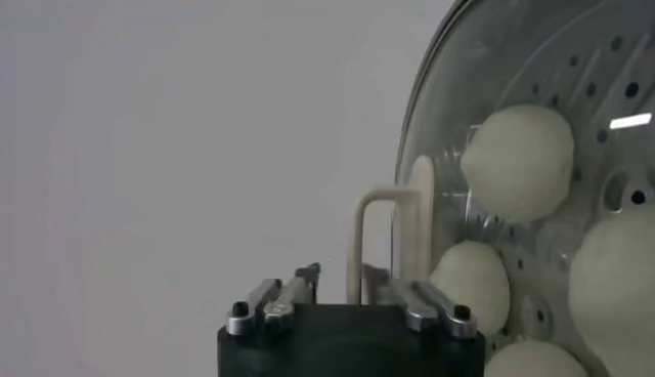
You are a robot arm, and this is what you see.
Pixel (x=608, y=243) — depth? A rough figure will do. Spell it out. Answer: five inches
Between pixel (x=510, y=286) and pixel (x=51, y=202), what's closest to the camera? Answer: pixel (x=510, y=286)
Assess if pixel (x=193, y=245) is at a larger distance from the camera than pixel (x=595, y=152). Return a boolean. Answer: true
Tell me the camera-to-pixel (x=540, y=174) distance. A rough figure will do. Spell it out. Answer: seven inches
